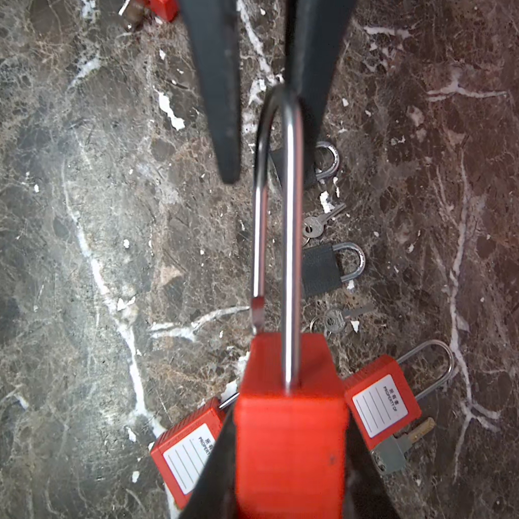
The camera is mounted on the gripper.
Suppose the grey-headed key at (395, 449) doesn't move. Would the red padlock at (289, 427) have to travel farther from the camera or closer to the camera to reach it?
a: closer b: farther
b: farther
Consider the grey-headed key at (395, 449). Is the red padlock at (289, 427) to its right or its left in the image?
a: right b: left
b: left
